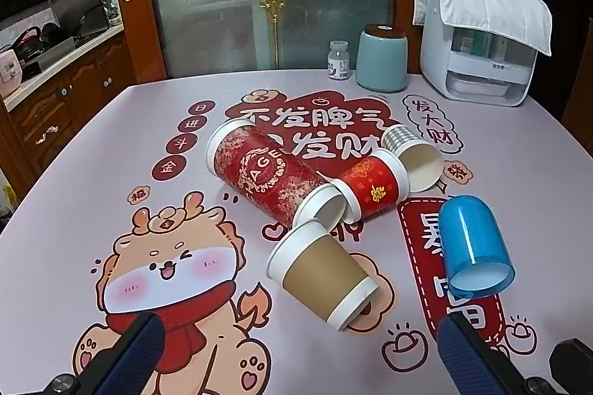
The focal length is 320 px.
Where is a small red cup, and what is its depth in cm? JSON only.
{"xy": [376, 184], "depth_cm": 34.1}
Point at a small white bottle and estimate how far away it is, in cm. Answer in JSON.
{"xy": [339, 55], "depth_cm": 64.3}
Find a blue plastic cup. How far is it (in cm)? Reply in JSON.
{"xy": [478, 267], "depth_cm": 27.1}
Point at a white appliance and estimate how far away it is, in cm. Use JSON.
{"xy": [487, 30], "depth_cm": 46.1}
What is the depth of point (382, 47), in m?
0.558
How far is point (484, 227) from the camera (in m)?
0.288
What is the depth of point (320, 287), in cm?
25.9
